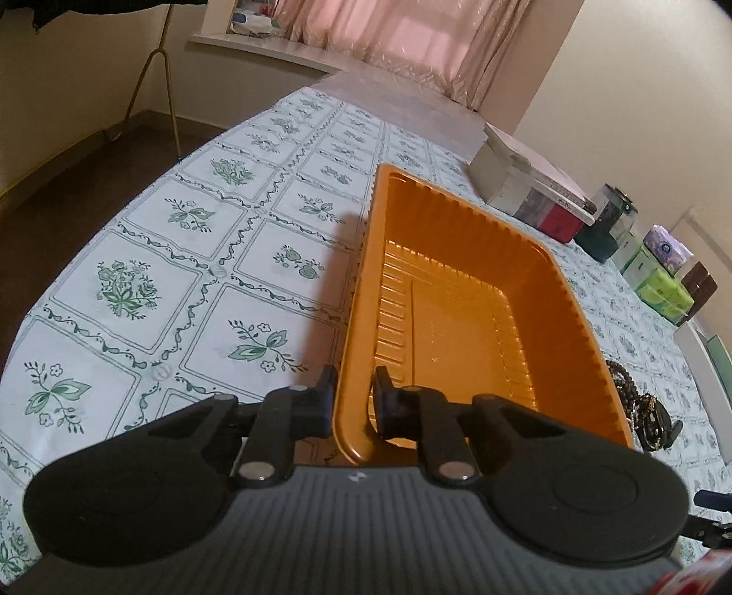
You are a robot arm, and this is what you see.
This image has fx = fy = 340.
Seen from the camera, the spot at pixel (x=288, y=157) lies at a depth of 14.5 inches.
The 3D distance between the spot at pixel (x=392, y=35) and the orange tray at pixel (x=458, y=293) comes to 77.3 inches.
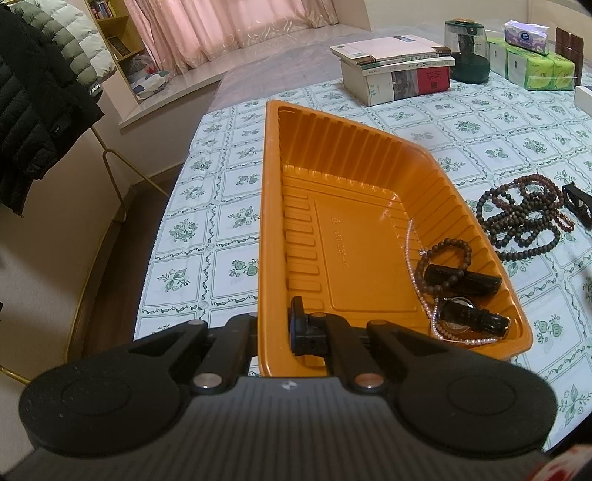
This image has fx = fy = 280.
Seen from the camera, the floral tablecloth at pixel (x=481, y=122) lies at a depth of 14.9 inches.
The 3D distance between the orange plastic tray at pixel (x=273, y=207) and the black watch at pixel (x=466, y=316) comes to 6.4 inches.
